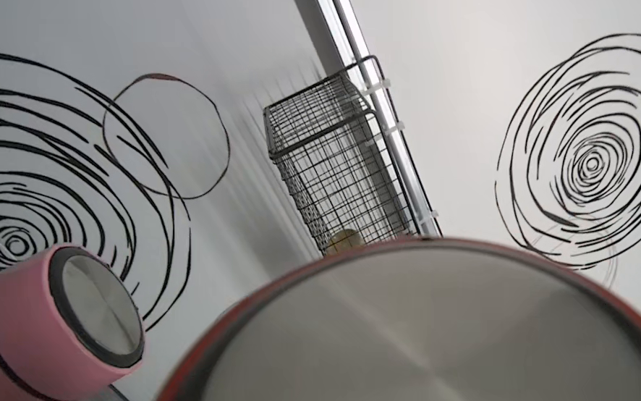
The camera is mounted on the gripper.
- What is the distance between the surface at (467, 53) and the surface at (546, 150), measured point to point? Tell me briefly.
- Roughly 17.0 cm in a straight line.
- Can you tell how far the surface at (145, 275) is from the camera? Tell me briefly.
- That's 62.1 cm.
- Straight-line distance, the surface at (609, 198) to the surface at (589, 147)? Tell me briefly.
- It's about 9.1 cm.
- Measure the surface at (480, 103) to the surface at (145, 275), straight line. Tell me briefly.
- About 44.2 cm.
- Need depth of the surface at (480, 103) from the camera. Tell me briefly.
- Estimated at 58.7 cm.
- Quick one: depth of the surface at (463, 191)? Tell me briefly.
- About 62.6 cm from the camera.
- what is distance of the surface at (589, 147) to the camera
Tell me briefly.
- The depth is 62.4 cm.
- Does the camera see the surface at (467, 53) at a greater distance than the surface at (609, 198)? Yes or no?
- No.
